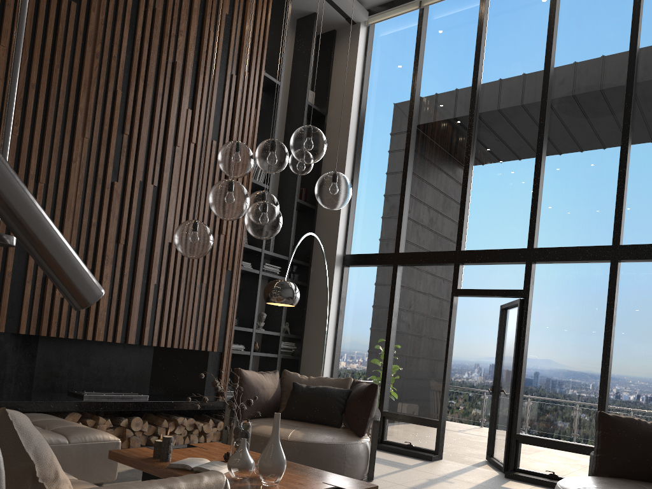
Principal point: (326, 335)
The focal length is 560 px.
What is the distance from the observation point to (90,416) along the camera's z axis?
520cm

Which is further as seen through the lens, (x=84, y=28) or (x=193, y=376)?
(x=193, y=376)

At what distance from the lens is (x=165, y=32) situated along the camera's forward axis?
5585 millimetres

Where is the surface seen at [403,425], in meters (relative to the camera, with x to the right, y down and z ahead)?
(0.97, 1.14, 7.02)

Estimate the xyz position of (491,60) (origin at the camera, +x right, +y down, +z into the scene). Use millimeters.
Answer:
(2011, -3348, 6784)

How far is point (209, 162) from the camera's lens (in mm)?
6156

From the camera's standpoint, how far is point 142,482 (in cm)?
183

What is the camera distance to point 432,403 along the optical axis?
683 cm

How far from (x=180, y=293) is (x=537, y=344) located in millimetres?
3914

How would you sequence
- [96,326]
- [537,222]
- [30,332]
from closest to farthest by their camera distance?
1. [30,332]
2. [96,326]
3. [537,222]

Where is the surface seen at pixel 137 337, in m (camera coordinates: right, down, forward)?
(-1.89, 0.02, 5.58)

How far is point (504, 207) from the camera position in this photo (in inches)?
256

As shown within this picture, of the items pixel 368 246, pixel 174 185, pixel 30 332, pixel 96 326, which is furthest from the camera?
pixel 368 246

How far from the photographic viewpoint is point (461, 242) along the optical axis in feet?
21.9

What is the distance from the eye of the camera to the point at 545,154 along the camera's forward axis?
247 inches

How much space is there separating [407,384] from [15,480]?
568 cm

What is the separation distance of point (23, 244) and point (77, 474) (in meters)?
3.79

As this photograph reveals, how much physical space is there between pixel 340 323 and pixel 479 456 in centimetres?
255

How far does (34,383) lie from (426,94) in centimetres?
580

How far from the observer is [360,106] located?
7808 mm

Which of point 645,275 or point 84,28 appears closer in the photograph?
point 84,28

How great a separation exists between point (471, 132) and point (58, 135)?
456 centimetres
